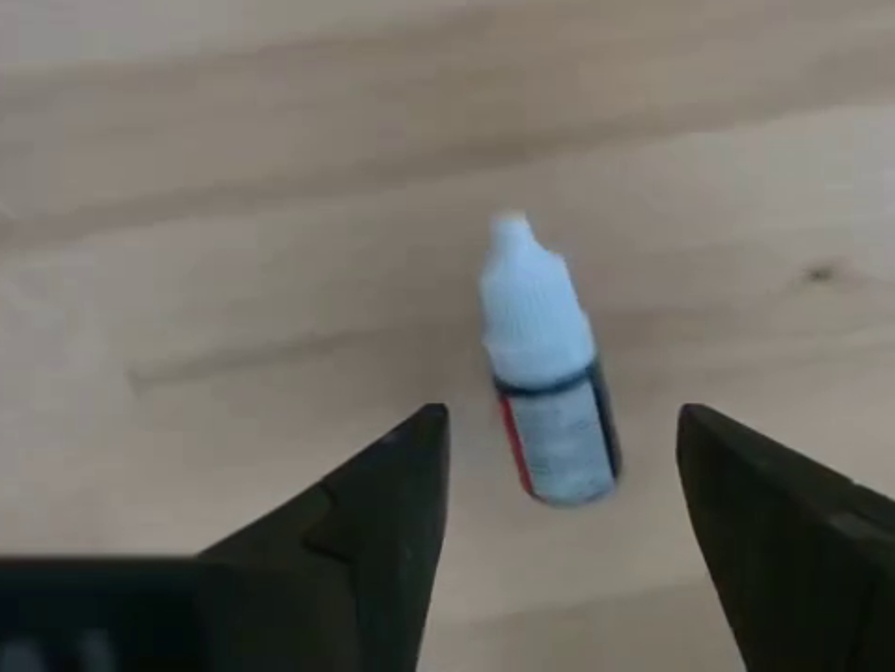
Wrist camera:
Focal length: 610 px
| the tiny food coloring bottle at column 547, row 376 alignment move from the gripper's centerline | Left: 0.2 centimetres / up: 1.6 centimetres. |
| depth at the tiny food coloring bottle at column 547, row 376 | 9.7 centimetres. |
